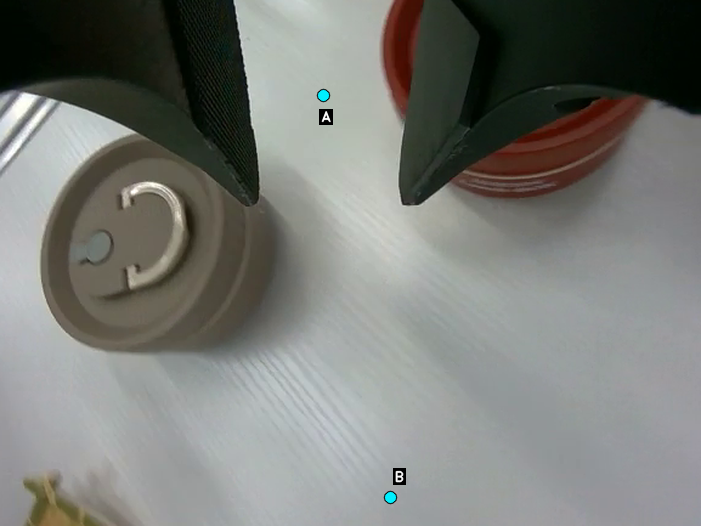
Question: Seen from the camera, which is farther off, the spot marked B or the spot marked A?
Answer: spot marked A

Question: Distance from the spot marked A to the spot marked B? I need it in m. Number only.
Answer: 0.227

